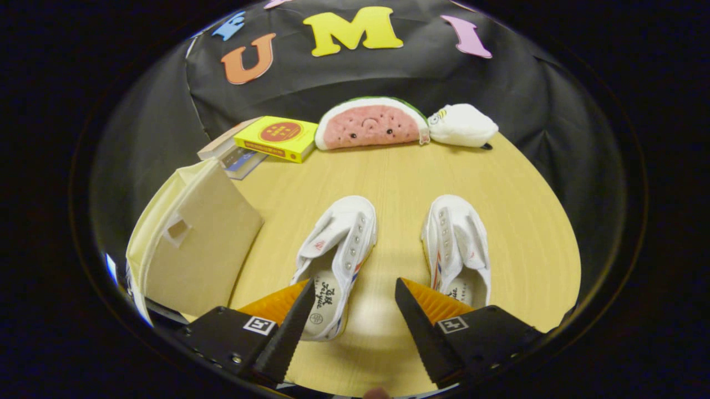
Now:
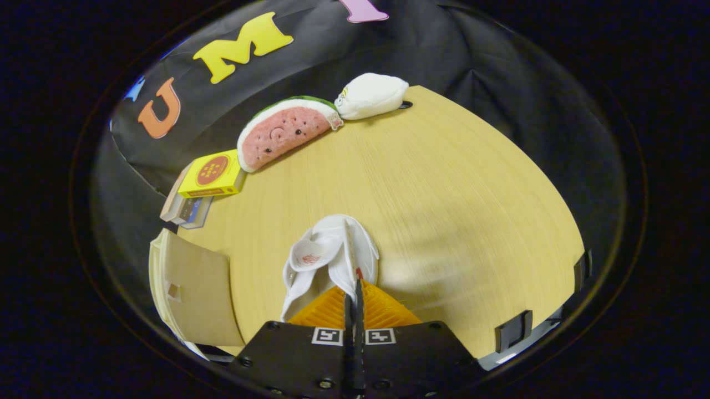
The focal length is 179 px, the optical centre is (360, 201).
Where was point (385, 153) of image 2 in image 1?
[464, 181]
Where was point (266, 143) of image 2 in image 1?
[355, 128]
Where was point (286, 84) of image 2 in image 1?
[381, 84]
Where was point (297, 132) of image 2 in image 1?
[389, 131]
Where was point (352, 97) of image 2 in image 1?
[448, 121]
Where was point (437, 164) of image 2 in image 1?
[503, 204]
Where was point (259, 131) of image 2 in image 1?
[354, 114]
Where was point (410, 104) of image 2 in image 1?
[490, 147]
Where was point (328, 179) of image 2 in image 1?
[407, 185]
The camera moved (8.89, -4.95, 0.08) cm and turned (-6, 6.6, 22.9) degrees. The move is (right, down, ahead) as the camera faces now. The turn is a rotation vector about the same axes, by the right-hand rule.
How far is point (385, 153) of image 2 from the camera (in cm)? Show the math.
Same point in image 1: (464, 181)
Lens distortion: too large to triangulate
Depth by eye ≈ 33.9 cm
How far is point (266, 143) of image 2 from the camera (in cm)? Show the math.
Same point in image 1: (355, 128)
Lens distortion: too large to triangulate
Depth by eye ≈ 37.4 cm
